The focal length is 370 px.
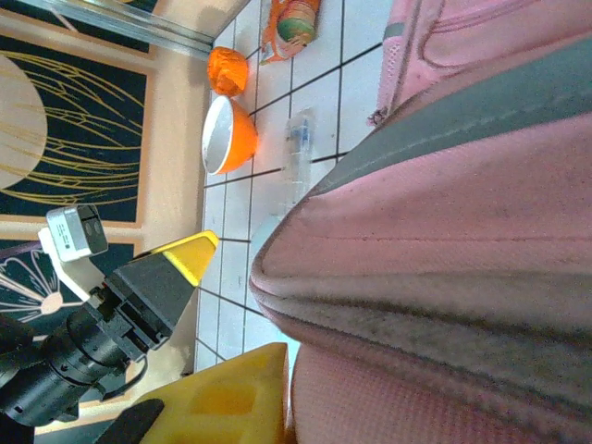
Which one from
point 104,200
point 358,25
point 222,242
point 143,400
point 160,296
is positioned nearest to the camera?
point 143,400

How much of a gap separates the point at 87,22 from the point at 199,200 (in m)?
0.391

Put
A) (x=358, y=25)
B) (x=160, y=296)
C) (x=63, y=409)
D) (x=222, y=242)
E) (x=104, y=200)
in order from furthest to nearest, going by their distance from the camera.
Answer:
(x=104, y=200) → (x=222, y=242) → (x=358, y=25) → (x=63, y=409) → (x=160, y=296)

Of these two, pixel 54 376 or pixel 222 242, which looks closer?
pixel 54 376

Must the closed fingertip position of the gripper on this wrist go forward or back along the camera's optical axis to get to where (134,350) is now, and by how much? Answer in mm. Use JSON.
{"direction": "forward", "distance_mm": 167}

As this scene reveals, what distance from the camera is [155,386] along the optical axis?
767 millimetres

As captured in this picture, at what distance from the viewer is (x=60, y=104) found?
0.668 m

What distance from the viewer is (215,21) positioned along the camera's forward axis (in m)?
0.727

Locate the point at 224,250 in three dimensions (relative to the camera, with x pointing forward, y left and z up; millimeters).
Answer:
(631, 123, -42)

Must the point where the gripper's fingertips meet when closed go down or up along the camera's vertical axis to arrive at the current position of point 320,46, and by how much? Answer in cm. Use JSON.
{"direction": "up", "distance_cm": 24.6}

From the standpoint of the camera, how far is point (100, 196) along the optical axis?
706mm

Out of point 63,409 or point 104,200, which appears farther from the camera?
point 104,200

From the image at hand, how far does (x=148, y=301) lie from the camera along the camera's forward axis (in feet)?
0.844

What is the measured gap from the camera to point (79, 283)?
0.276 metres

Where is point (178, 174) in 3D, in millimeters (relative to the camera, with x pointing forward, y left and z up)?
(785, 251, 111)

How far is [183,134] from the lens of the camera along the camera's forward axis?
0.790 meters

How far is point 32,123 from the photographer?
64.6cm

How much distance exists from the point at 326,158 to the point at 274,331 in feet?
0.767

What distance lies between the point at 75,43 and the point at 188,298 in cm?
66.4

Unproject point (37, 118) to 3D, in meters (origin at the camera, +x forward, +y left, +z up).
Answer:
(0.649, 0.464, 0.192)

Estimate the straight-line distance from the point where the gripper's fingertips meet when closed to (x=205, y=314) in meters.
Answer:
0.633

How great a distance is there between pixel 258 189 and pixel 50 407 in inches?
13.86

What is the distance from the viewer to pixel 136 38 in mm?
734

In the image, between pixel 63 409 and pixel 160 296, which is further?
pixel 63 409

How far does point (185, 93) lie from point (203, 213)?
277 mm

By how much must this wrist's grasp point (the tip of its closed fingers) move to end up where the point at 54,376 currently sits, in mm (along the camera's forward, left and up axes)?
(180, 185, -79)

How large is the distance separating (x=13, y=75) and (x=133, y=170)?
9.68 inches
